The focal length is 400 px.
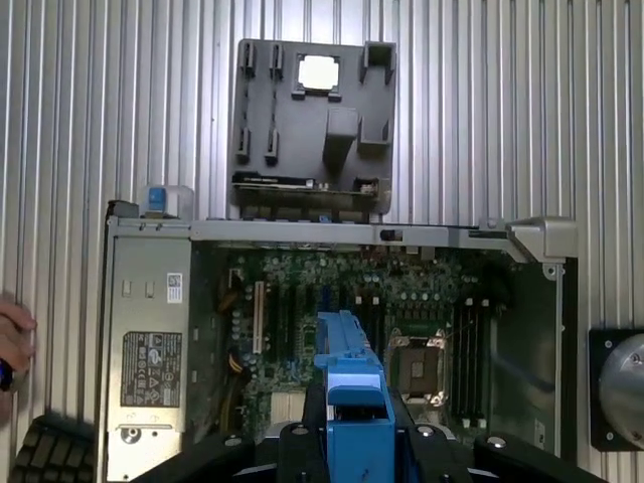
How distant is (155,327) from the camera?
13.25 inches

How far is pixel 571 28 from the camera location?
0.54m

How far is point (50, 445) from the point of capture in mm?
460

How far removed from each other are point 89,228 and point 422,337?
0.44 metres

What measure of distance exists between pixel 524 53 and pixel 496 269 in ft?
0.98

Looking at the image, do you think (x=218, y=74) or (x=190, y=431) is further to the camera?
(x=218, y=74)

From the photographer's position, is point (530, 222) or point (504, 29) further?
point (504, 29)

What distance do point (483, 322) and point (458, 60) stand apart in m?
0.35

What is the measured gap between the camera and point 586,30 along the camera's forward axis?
1.764 feet

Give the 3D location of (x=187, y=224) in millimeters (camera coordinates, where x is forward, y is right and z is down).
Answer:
(338, -114, -18)

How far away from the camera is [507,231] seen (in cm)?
36.0

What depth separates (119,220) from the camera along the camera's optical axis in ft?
1.10

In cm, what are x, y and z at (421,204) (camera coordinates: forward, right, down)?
(51.6, 13.0, -5.4)

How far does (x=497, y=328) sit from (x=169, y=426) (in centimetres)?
38.2

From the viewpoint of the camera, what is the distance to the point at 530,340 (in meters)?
0.40

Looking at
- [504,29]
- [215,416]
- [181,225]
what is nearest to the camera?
[181,225]

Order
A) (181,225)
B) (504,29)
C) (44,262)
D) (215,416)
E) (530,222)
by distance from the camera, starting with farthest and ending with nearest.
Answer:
(504,29), (44,262), (215,416), (530,222), (181,225)

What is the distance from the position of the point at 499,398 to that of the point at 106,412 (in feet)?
1.39

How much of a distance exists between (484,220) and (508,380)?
0.21 meters

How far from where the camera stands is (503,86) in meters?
0.53

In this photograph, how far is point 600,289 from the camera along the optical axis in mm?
521

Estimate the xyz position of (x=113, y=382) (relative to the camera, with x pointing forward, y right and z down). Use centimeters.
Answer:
(33.4, -17.7, 11.6)

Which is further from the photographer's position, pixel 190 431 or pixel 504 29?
pixel 504 29
